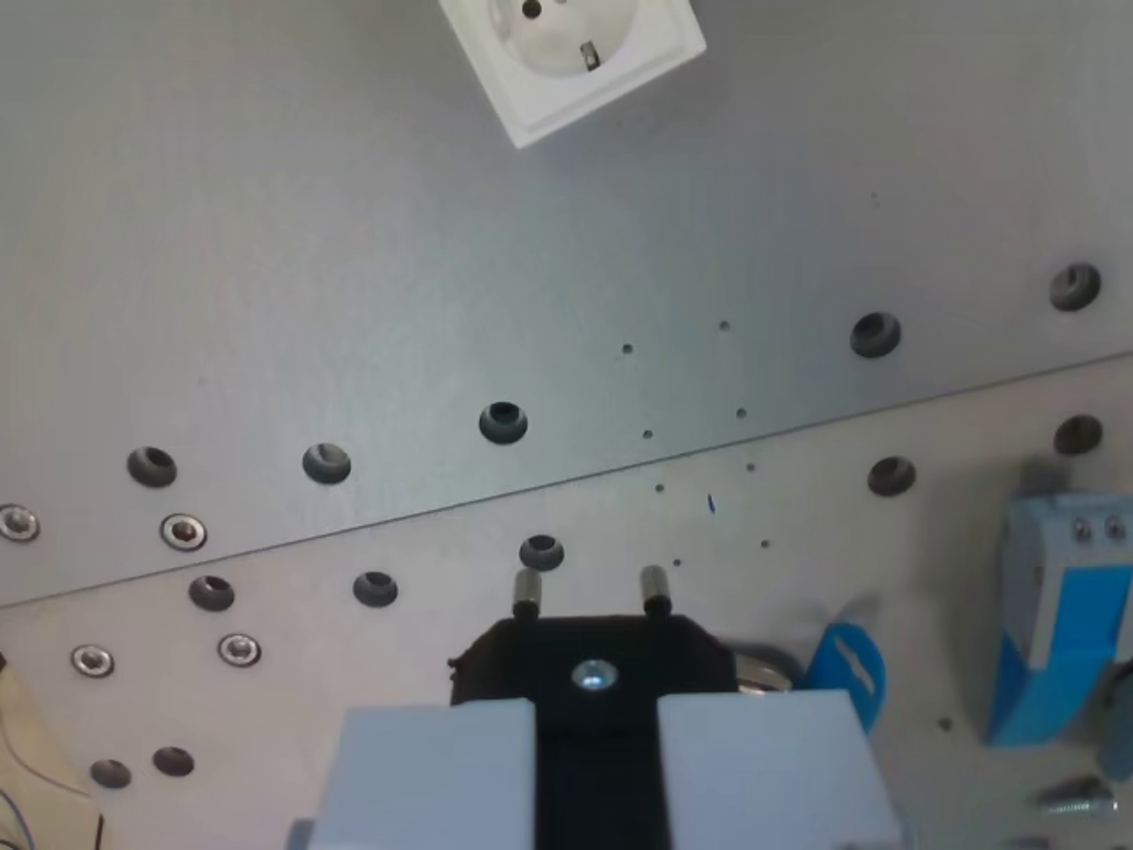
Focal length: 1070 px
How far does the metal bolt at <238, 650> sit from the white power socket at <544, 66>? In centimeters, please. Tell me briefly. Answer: 27.8cm or so.
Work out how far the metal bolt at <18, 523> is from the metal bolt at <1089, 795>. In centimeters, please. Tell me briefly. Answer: Looks like 48.3cm.
